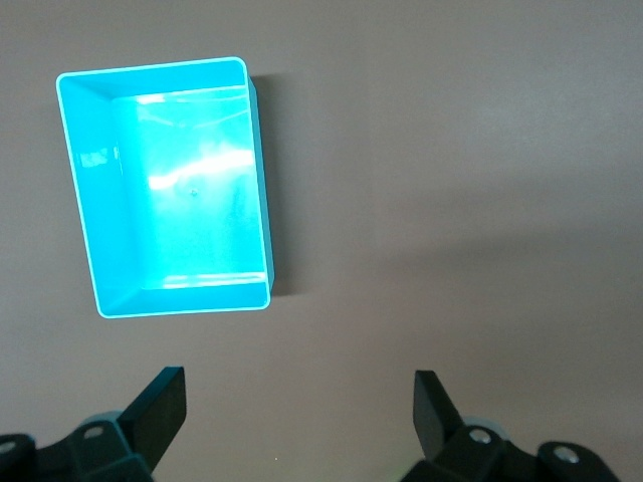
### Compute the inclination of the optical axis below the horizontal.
80°

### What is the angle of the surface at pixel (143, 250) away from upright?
89°

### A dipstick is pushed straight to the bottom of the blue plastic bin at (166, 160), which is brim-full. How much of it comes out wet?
0.090 metres

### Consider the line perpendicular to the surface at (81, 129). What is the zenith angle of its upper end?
89°

